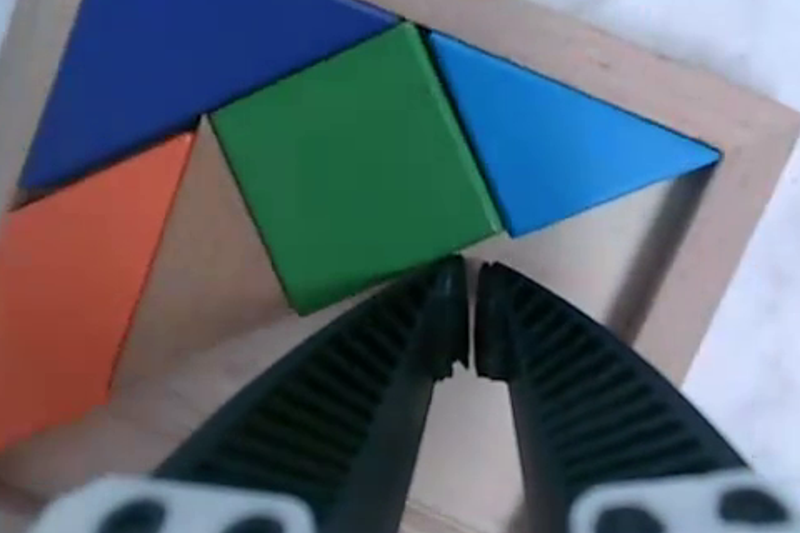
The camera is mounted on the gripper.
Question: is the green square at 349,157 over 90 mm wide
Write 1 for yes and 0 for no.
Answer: 0

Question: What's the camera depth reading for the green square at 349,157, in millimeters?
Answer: 119 mm

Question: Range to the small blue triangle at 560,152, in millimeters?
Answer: 118 mm

